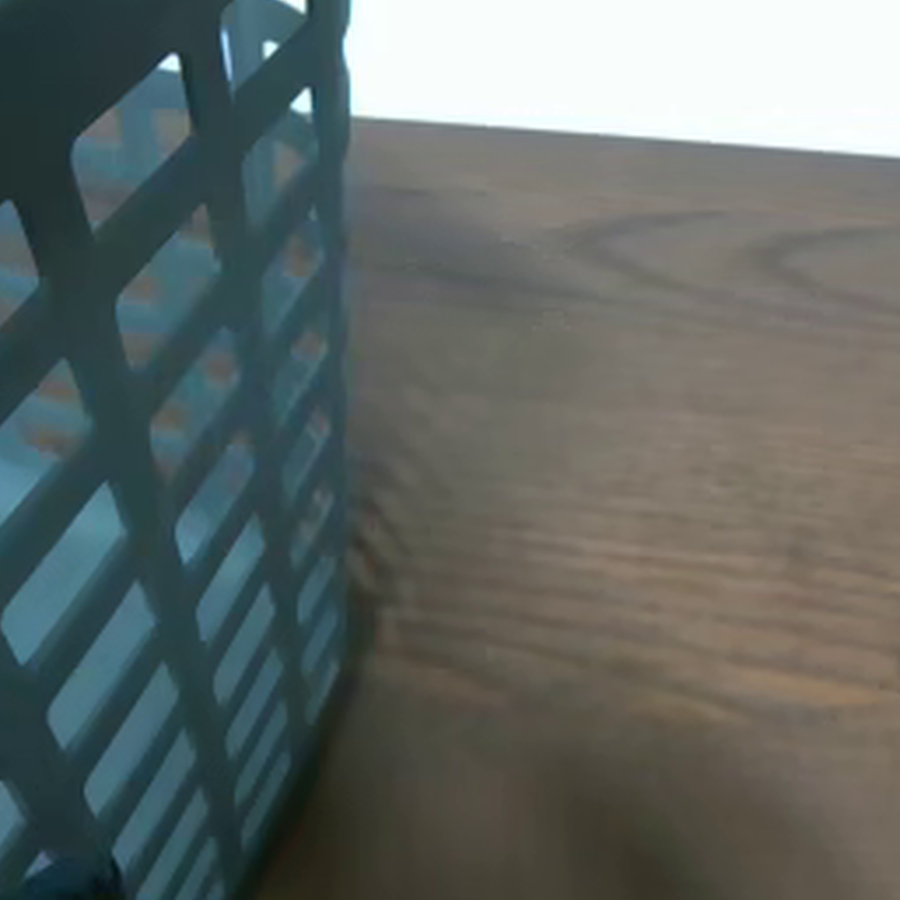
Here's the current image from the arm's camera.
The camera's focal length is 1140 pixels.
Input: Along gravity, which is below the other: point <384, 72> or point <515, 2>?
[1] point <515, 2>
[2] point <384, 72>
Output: [2]
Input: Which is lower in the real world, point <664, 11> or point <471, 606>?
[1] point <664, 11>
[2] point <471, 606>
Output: [2]
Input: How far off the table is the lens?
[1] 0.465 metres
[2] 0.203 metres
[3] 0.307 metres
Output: [3]
